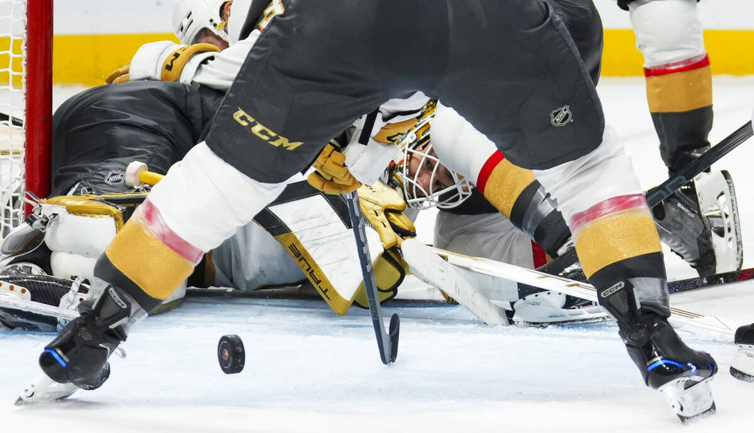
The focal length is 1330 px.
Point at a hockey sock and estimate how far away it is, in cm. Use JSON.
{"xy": [147, 259], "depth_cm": 231.6}
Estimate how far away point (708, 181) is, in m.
3.512
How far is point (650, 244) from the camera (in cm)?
229.0
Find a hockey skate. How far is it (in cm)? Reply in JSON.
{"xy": [84, 347], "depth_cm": 234.1}
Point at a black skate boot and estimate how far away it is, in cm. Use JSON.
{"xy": [662, 351], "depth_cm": 222.5}
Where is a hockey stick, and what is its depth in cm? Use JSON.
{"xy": [371, 286], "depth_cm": 276.9}
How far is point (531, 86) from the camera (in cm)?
225.5
